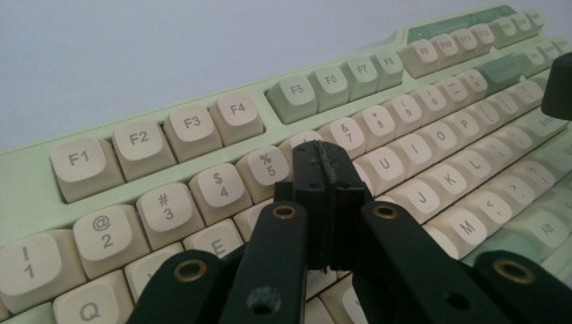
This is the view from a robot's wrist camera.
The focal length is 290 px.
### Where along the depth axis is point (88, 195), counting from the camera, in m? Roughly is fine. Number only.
0.10

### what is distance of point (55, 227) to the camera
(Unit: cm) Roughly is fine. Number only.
9

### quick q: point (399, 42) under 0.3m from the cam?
yes

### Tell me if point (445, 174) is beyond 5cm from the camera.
yes

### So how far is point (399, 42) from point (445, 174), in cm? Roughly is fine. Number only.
9

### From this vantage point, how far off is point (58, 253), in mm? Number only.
82

